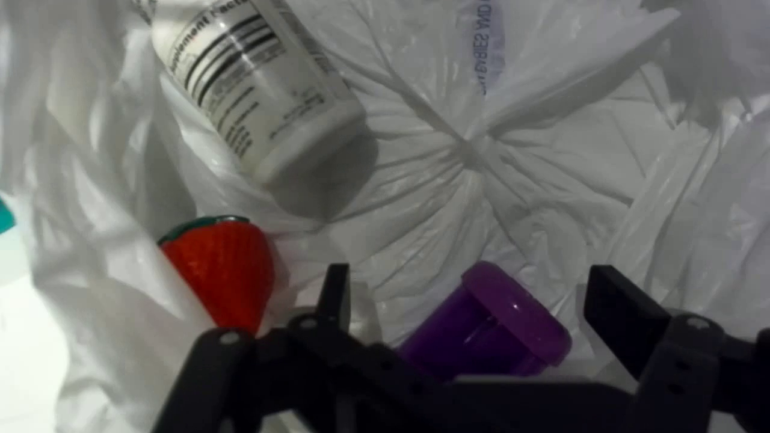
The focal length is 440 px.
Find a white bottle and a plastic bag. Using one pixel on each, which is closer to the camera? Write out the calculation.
White bottle: at (244, 59), depth ≈ 13.0 cm
Plastic bag: at (482, 178), depth ≈ 17.6 cm
Compare the depths: 13.0 < 17.6
Closer to the camera: white bottle
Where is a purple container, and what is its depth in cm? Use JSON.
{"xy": [450, 346], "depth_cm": 15.4}
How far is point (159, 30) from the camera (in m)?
0.137
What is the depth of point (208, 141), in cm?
17.0
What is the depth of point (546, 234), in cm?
17.5
